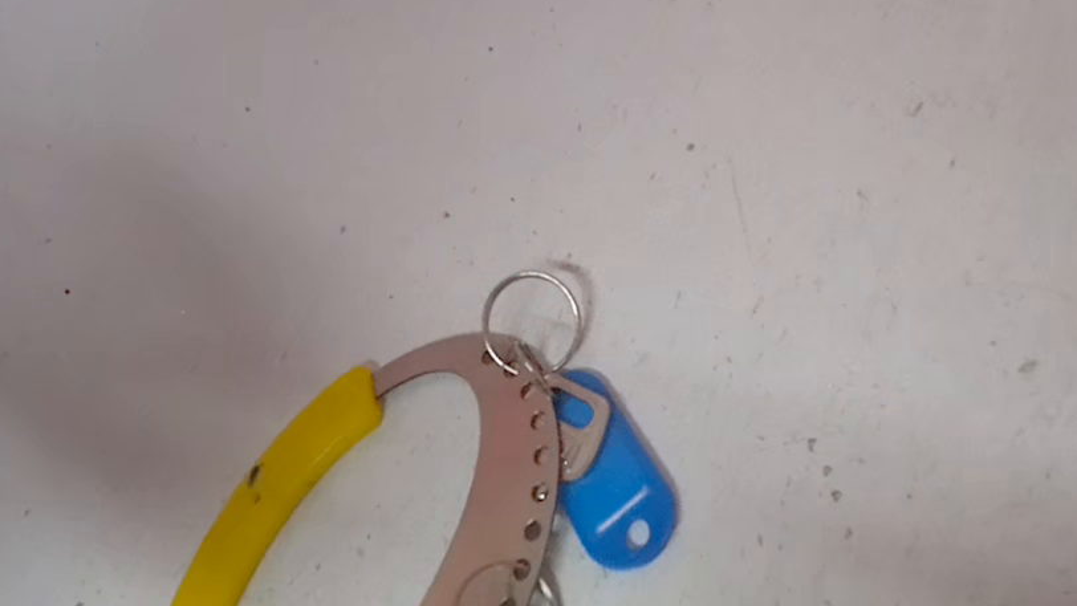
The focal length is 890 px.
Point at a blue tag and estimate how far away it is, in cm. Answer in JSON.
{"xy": [624, 507], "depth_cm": 18.9}
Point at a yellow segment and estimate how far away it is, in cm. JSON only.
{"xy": [340, 419], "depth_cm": 22.8}
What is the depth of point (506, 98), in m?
0.252
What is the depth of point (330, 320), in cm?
24.8
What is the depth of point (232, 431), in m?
0.247
